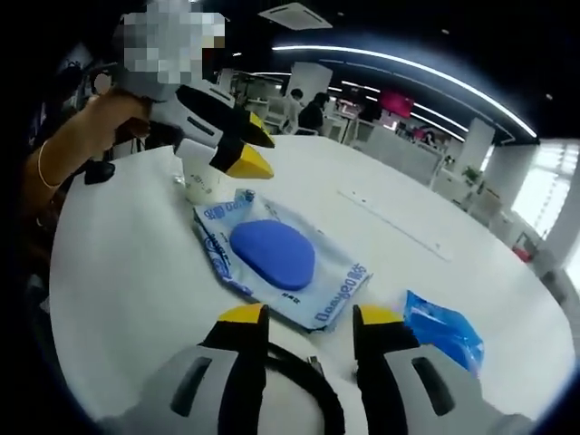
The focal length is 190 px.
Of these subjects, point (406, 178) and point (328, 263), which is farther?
point (406, 178)

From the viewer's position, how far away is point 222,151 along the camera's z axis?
13.7 centimetres

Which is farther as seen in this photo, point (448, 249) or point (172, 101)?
point (448, 249)

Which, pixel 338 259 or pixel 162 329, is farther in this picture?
pixel 338 259

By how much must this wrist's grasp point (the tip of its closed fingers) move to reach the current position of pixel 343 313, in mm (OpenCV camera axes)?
(26, 43, 57)

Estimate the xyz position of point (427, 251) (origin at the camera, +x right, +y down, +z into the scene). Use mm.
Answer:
(238, 62, 328)

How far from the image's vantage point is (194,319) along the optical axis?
0.134 metres

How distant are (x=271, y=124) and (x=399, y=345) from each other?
3.667 meters

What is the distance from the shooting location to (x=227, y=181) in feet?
1.128

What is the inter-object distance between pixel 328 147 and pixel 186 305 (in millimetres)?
833

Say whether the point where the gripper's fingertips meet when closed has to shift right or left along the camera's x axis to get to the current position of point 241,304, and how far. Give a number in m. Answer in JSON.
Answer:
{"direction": "left", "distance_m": 0.075}

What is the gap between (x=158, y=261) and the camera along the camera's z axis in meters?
0.165

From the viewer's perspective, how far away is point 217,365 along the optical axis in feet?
0.162

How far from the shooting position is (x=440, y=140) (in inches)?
156.76

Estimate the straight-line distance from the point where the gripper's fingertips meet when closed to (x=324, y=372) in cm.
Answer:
7.6

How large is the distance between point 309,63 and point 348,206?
17.218 feet

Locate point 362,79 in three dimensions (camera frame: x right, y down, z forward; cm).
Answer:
(137.8, -359.9, 380.2)

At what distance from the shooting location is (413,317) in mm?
135

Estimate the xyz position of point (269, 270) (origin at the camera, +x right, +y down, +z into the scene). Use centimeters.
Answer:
(-3.9, 5.2, 19.1)

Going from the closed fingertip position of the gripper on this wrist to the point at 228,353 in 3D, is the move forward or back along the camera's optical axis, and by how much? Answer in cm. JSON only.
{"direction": "back", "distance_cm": 7.0}

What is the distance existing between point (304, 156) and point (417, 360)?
615mm

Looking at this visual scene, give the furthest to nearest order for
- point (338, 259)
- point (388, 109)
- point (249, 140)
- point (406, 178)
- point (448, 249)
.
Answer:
point (388, 109), point (406, 178), point (448, 249), point (338, 259), point (249, 140)

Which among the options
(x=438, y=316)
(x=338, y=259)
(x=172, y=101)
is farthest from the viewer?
(x=338, y=259)

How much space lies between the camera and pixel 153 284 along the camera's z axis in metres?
0.142

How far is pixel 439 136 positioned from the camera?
3.975 meters

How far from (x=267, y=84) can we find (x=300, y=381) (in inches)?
223.19

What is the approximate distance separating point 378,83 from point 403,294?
17.365 ft
